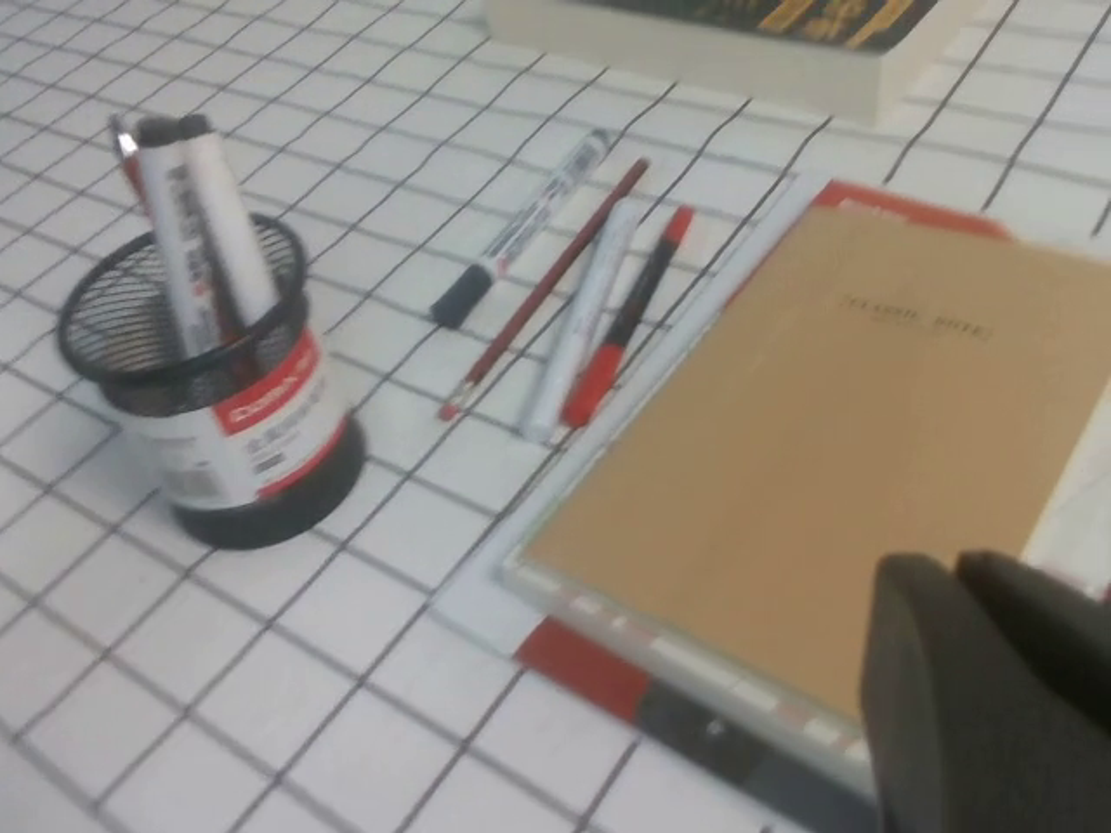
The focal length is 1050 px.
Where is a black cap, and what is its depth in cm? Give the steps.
Location: (460, 299)
Edge pixels: (439, 324), (487, 269)
Size in the image = sqrt((487 - 439)^2 + (324 - 269)^2) = 73 px
Actual size ≈ 3.6 cm
Distance from the camera = focal length * actual size / size in the image = 1050 * 3.6 / 73 = 51.8 cm
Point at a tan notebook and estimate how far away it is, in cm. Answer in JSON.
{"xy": [893, 391], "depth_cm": 38.1}
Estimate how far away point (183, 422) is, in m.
0.370
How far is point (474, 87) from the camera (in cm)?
63.8
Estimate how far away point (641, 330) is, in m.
0.467
